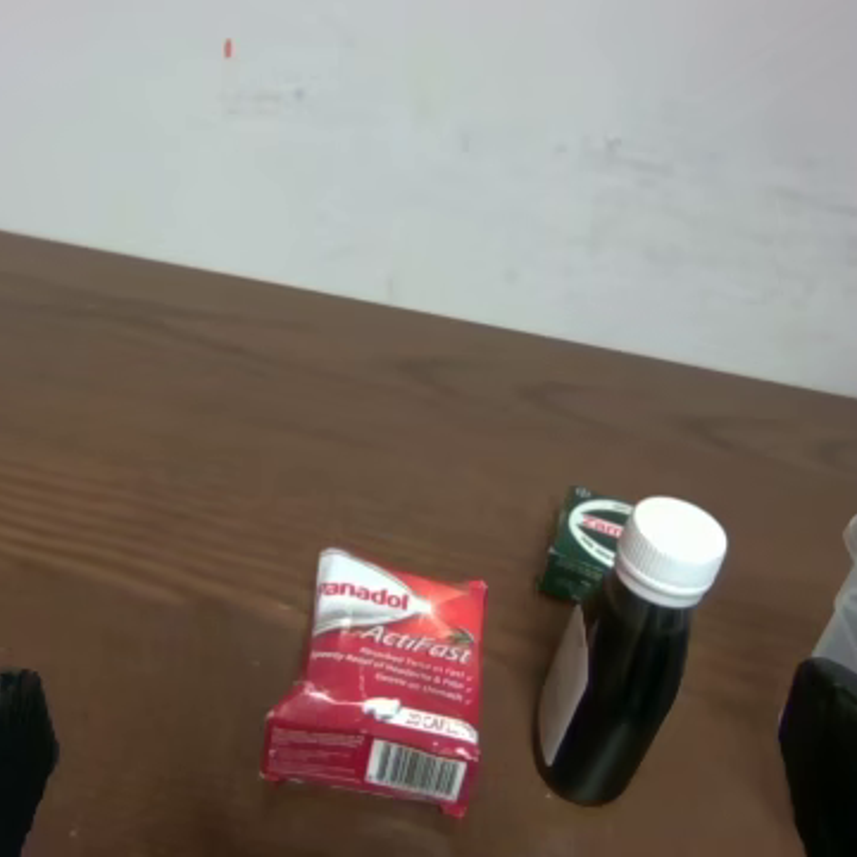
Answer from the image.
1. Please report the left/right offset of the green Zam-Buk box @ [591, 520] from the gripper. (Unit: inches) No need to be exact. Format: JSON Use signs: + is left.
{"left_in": -4}
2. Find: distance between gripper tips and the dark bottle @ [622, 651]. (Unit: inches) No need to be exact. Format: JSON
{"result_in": 6}
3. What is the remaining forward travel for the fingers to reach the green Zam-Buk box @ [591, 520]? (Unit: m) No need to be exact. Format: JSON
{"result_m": 0.25}
